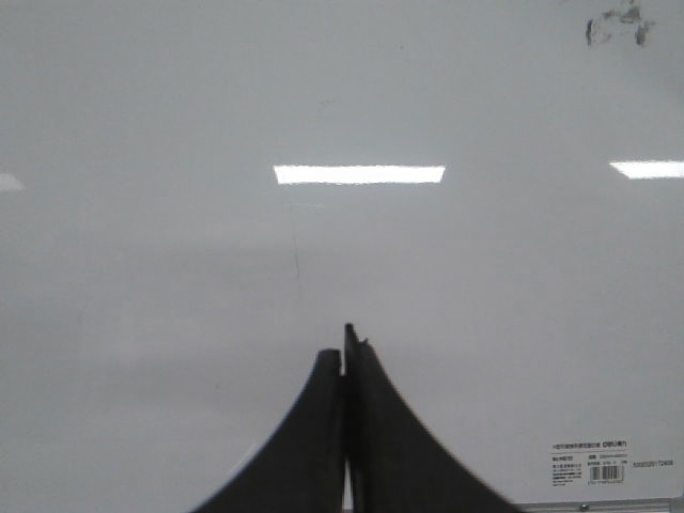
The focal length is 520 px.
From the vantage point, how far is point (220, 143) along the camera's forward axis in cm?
30.9

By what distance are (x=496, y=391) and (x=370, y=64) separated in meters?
0.207

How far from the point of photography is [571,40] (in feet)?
1.029

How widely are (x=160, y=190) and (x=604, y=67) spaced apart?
0.890 ft

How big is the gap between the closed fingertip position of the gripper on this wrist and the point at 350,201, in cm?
20.4

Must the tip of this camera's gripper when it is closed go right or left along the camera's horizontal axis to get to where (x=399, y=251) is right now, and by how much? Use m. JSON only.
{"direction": "right", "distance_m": 0.033}

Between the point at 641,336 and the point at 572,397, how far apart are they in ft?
0.180

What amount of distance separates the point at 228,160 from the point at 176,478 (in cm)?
19.1

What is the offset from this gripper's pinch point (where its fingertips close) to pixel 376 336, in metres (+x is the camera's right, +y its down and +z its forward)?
(0.020, 0.023, 0.197)

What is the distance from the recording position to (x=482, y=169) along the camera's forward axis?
0.313 metres

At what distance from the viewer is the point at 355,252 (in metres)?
0.313

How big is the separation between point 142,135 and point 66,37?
6.9cm

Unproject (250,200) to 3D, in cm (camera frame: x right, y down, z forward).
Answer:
(-5.2, -2.6, 31.0)

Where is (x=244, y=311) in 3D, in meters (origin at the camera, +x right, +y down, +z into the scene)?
(-0.056, 0.040, 0.312)

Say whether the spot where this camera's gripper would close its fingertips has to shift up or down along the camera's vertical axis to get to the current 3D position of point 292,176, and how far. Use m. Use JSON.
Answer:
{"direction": "up", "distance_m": 0.072}

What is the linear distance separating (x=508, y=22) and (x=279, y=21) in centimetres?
13.4

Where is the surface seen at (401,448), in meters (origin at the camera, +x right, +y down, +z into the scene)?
(0.009, 0.029, 0.075)

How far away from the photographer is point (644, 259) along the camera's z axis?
31.6 cm

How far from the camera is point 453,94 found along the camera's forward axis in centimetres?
31.2

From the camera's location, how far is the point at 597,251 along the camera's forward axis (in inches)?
12.41

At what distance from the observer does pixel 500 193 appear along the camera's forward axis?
313 millimetres

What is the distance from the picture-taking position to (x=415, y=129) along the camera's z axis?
1.023 feet
